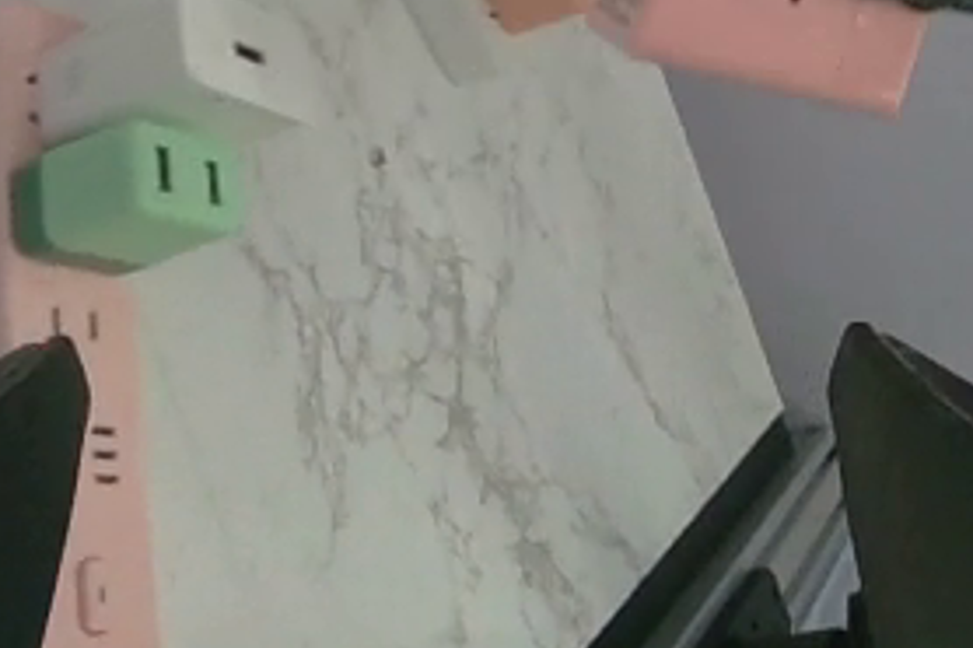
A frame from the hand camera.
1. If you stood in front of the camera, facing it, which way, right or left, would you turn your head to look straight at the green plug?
right
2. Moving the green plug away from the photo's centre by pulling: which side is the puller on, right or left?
left
